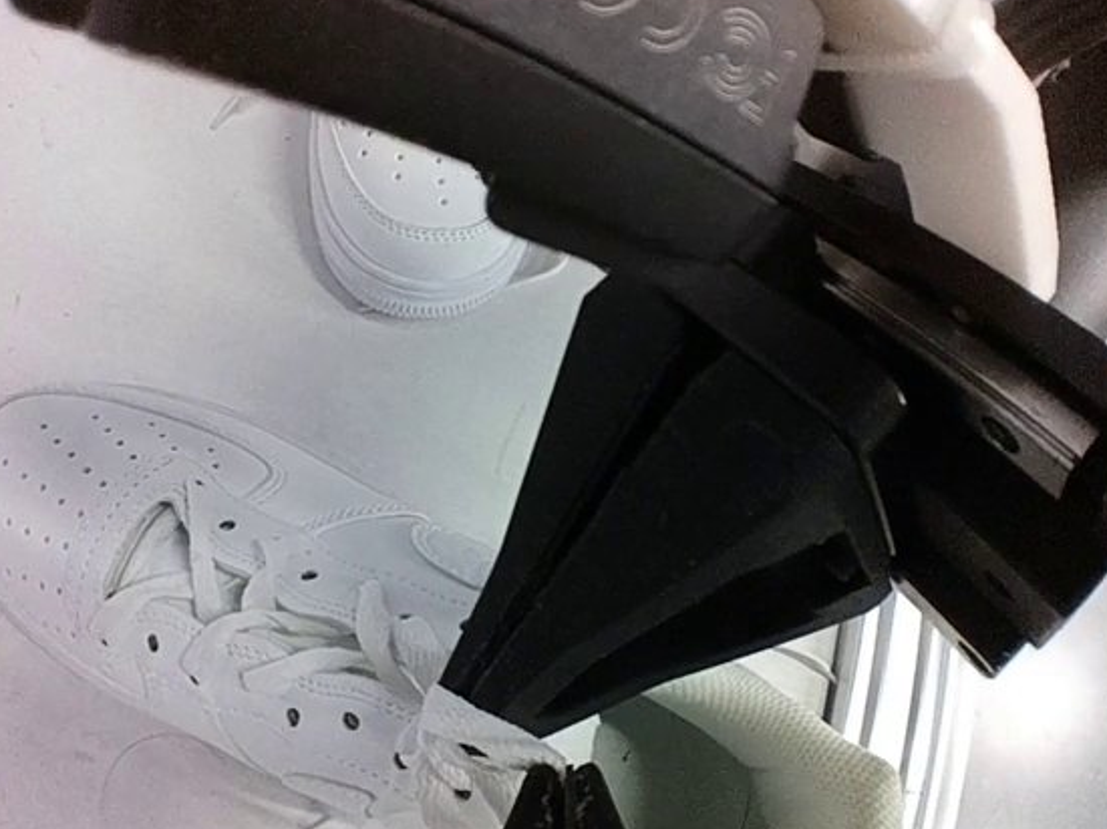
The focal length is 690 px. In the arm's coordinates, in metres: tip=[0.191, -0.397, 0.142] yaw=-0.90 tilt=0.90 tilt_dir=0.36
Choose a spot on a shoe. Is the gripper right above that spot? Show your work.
Shoe: pixel (411, 244)
Going straight down, the gripper lands at: (422, 740)
Offset right in the picture ≈ -0.024 m
Offset up in the picture ≈ 0.158 m
Picture right, in the arm's axes = (cos(yaw), sin(yaw)) = (cos(-0.90), sin(-0.90)) = (0.622, -0.783)
Picture up, in the arm's axes = (-sin(yaw), cos(yaw)) = (0.783, 0.622)
Move = offset right * picture right + offset up * picture up = -0.024 * (0.622, -0.783) + 0.158 * (0.783, 0.622) = (0.109, 0.117) m
Goal = tip + move = (0.191, -0.397) + (0.109, 0.117) = (0.300, -0.280) m
Distance to move = sqrt(0.109^2 + 0.117^2) = 0.160 m
Lined up (within 0.02 m)? 0.160 >= 0.02, so no
